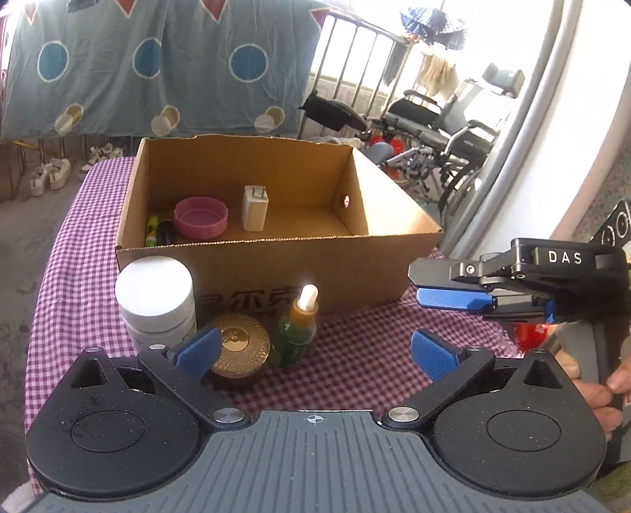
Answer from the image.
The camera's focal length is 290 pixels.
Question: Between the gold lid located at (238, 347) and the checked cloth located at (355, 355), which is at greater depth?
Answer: The checked cloth

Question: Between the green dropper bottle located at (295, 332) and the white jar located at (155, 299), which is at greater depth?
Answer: The green dropper bottle

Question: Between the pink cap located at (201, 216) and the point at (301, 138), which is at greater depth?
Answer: The point at (301, 138)

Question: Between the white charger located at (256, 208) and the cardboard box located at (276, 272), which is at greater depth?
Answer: The white charger

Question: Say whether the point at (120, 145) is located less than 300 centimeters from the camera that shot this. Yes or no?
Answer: Yes

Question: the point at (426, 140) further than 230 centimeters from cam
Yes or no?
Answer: No

